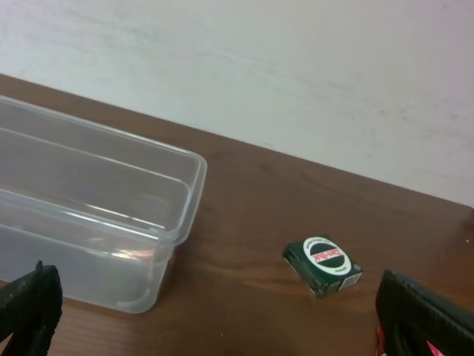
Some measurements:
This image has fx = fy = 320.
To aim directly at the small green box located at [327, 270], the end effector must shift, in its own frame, down.
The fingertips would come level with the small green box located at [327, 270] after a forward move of 19.4 cm.
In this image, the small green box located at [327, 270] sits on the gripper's right.
